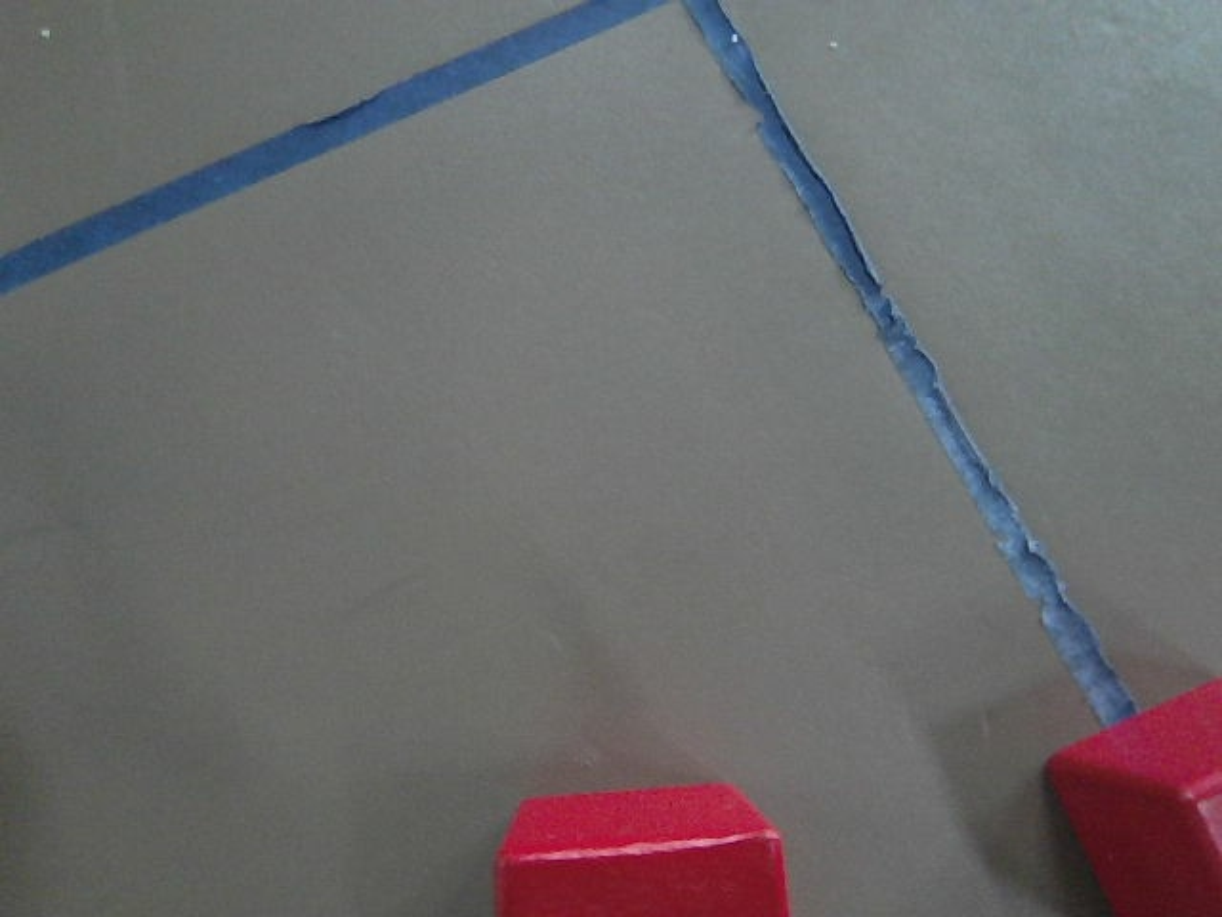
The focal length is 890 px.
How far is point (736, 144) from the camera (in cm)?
23.5
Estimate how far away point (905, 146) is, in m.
0.236
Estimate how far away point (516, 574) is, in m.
0.213
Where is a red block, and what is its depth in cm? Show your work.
Pixel: (676, 851)
Endpoints: (501, 851), (781, 851)
Size in the image = 781 - 501 = 280 px
True size ~ 5.0 cm
Depth = focal length * true size / size in the image = 890 * 5.0 / 280 = 15.9 cm
